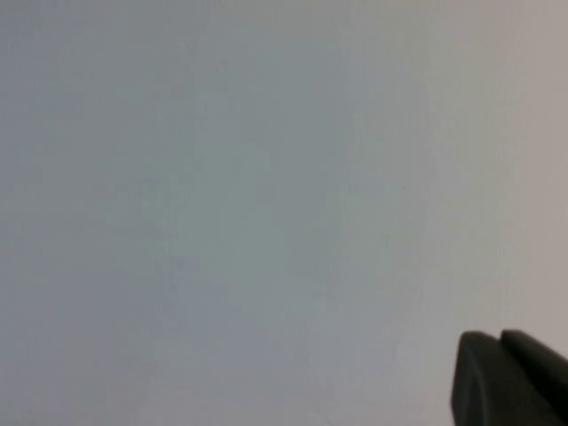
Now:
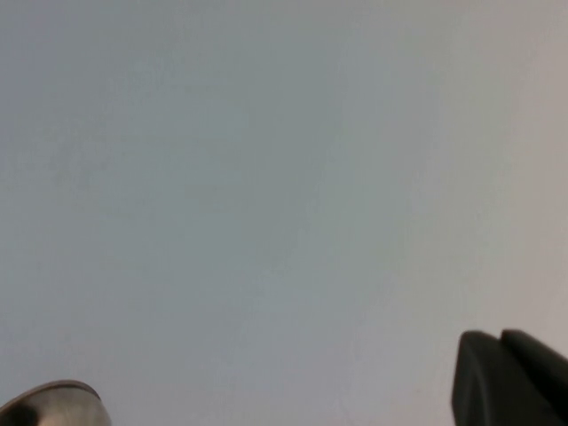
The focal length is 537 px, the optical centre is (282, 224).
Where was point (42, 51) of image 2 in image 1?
out of view
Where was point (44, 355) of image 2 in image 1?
out of view
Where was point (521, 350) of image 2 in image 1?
on the gripper
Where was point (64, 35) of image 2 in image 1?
out of view
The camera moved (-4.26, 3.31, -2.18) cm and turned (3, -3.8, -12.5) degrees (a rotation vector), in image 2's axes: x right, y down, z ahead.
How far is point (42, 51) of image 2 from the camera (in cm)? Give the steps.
In image 1: out of view, so can't triangulate
Estimated depth ~ 46.4 cm
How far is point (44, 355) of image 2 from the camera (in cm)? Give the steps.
In image 1: out of view, so can't triangulate
Estimated depth ~ 52.5 cm
